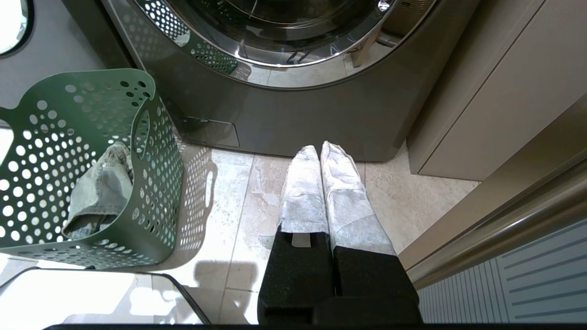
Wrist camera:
How far is the spot at [135, 168] from me, looking through this camera? Answer: Roughly 20.9 in from the viewpoint.
how far away is the spot at [100, 171] from the camera in this shot Answer: Its depth is about 28.5 in.
which of the spot at [207, 229] and the spot at [279, 50] does the camera see from farther away Answer: It's the spot at [207, 229].
Find the distance between the basket seen at [152, 151] and the camera. Answer: It's roughly 24.0 in from the lens.
I'd like the distance from the camera to the clothes seen at [99, 192]. Answer: Approximately 27.0 in.
How much further from the lens than the spot at [233, 316] is the spot at [101, 146]? Answer: Looks like 4.6 in.
is the spot at [237, 176] closer than 60 in to the camera Answer: Yep.
